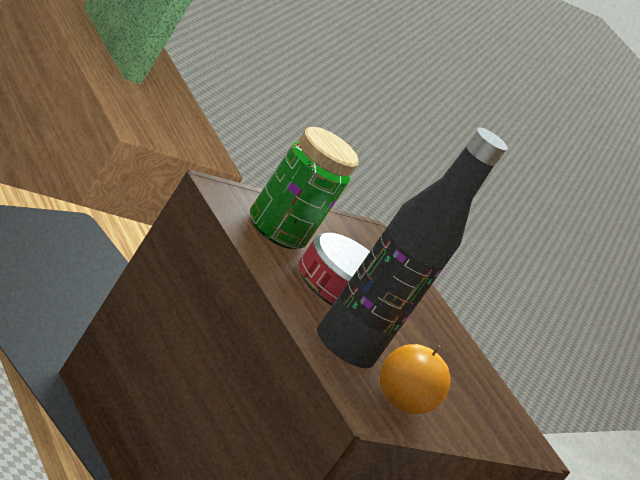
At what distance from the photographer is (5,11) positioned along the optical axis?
12.681ft

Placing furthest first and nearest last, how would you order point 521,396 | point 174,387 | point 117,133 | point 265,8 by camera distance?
point 265,8
point 521,396
point 117,133
point 174,387

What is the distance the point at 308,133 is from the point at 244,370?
230mm

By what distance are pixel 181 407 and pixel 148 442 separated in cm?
5.5

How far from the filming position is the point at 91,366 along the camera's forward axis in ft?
6.008

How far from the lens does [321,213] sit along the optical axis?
5.713 feet

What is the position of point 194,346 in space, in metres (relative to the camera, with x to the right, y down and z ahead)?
(-0.114, 0.097, 1.715)

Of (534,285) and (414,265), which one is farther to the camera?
(534,285)

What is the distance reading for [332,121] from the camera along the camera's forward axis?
521.5 cm

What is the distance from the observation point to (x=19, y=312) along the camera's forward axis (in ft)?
6.311

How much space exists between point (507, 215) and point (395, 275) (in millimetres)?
3819

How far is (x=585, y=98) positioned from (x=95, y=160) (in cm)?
373.7

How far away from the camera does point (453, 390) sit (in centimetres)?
170.8

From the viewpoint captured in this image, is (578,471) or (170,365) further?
(578,471)

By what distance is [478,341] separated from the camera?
4534mm

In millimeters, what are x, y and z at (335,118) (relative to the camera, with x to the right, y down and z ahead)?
(43, -337, 5249)

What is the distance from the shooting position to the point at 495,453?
5.417 ft
